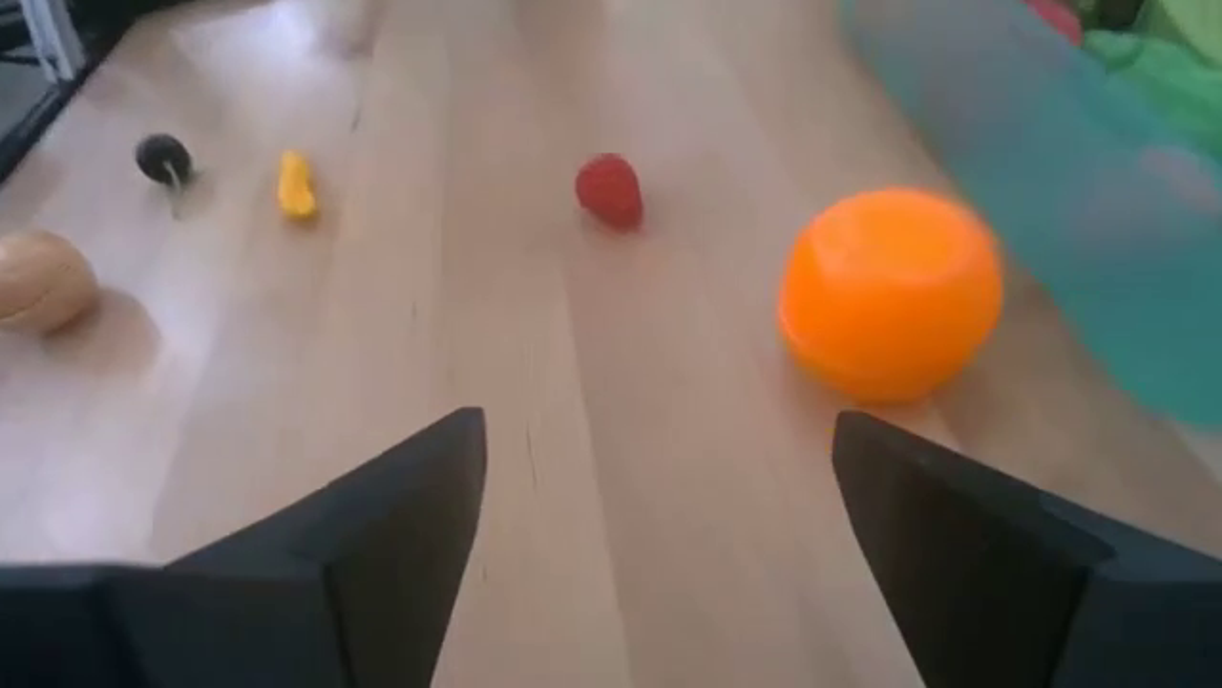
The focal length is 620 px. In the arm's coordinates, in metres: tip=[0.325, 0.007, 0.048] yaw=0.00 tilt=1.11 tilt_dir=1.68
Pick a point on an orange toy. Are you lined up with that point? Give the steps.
Orange toy: pixel (892, 274)
Going straight down, the gripper lands at: (704, 577)
Error right in the image ≈ 0.055 m
Error up in the image ≈ 0.052 m
Image right, in the arm's axes = (cos(yaw), sin(yaw)) = (cos(0.00), sin(0.00)) = (1.000, 0.000)
Image up, in the arm's axes = (-sin(yaw), cos(yaw)) = (0.000, 1.000)
Move = error right × image right + error up × image up = 0.055 × (1.000, 0.000) + 0.052 × (0.000, 1.000) = (0.055, 0.052) m
Target = tip + move = (0.325, 0.007) + (0.055, 0.052) = (0.380, 0.059) m
Length of the move = √(0.055² + 0.052²) = 0.076 m
Lined up (within 0.02 m)? 0.076 ≥ 0.02, so no
